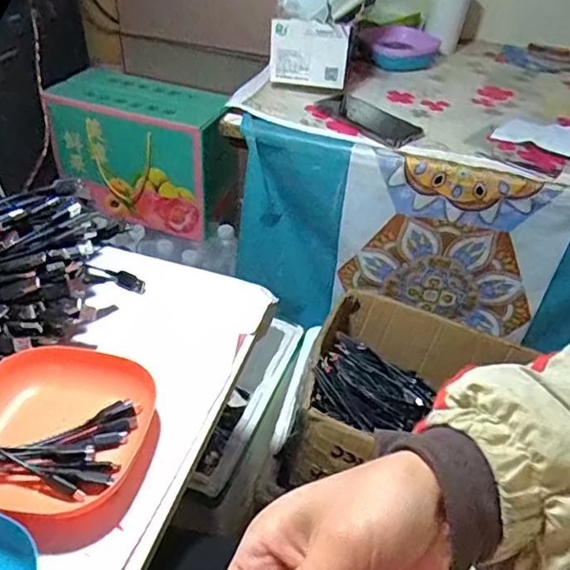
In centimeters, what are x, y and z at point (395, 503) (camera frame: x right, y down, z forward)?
(4.6, 9.2, 22.9)

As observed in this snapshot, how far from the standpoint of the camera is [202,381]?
472mm

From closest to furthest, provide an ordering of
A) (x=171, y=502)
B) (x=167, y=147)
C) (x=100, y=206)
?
(x=171, y=502) → (x=167, y=147) → (x=100, y=206)

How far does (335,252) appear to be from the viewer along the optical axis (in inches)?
35.32

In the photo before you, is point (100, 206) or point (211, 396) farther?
point (100, 206)

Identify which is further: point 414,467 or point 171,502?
point 171,502

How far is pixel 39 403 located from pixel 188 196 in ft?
2.15

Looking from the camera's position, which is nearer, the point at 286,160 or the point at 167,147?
the point at 286,160

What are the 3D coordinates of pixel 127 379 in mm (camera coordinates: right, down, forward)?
(-126, 76, 442)

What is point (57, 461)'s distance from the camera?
0.40 metres

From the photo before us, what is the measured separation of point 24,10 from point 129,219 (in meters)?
0.39

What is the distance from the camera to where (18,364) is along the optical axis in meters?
0.44

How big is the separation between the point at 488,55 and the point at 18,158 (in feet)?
2.88

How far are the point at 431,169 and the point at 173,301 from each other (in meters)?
0.41

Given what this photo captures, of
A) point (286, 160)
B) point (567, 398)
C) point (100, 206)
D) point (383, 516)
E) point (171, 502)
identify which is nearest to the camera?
point (383, 516)

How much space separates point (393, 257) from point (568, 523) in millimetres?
619

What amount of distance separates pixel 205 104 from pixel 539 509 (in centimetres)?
90.7

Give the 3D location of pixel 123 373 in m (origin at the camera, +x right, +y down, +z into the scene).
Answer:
(-0.129, 0.071, 0.442)

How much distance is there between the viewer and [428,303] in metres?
0.89

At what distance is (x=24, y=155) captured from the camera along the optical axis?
990 mm

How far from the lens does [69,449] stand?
40.4cm

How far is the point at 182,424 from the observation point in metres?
0.44

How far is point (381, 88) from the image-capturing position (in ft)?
2.92
